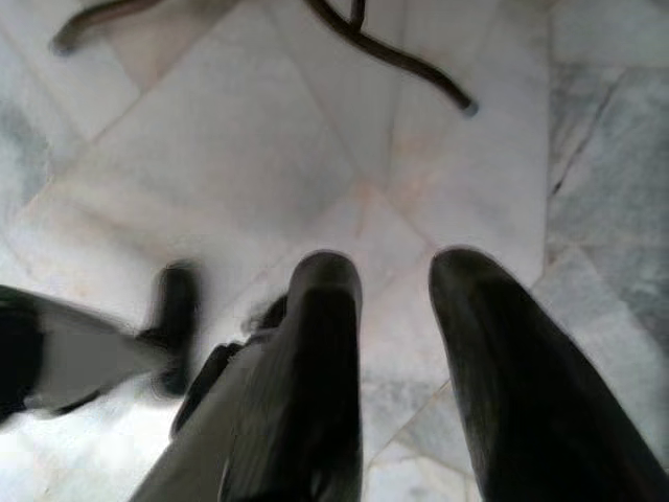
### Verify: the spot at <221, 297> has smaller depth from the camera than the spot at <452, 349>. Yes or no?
no

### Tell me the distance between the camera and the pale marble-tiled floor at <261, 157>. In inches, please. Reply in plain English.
Measured from the camera, the pale marble-tiled floor at <261, 157> is 25 in away.

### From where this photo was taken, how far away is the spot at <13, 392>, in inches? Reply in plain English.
The camera sees the spot at <13, 392> at a depth of 13 in.

